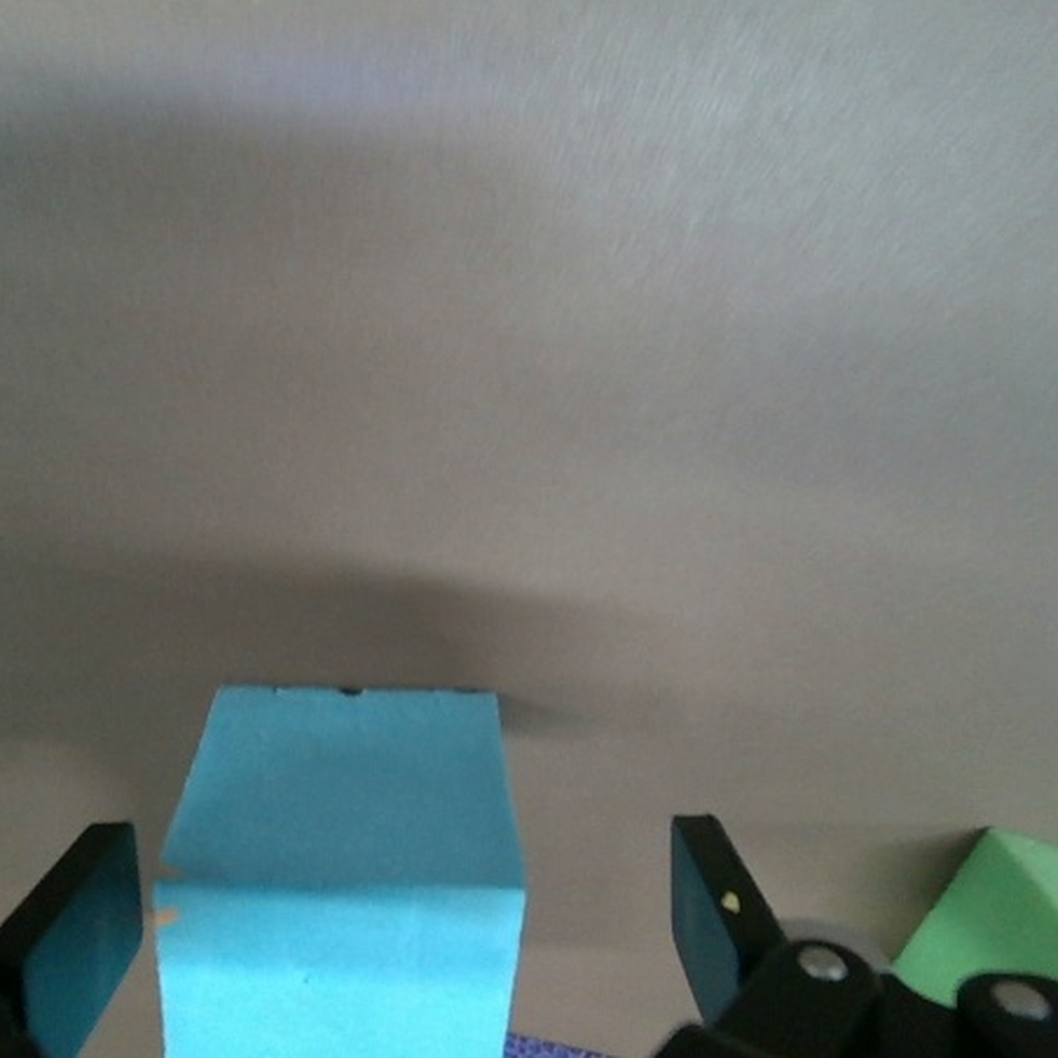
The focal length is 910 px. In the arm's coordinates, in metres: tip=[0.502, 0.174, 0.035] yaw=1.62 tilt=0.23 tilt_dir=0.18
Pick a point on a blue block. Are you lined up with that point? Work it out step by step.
Blue block: pixel (340, 860)
Spot straight below the gripper: (406, 829)
Offset right in the picture ≈ -0.011 m
Offset up in the picture ≈ 0.003 m
Picture right, in the arm's axes = (cos(yaw), sin(yaw)) = (cos(1.62), sin(1.62)) = (-0.049, 0.999)
Picture up, in the arm's axes = (-sin(yaw), cos(yaw)) = (-0.999, -0.049)
Move = offset right × picture right + offset up × picture up = -0.011 × (-0.049, 0.999) + 0.003 × (-0.999, -0.049) = (-0.002, -0.011) m
Goal = tip + move = (0.502, 0.174) + (-0.002, -0.011) = (0.500, 0.163) m
Length of the move = √((-0.002)² + (-0.011)²) = 0.011 m
Lined up (within 0.02 m)? 0.011 < 0.02, so yes
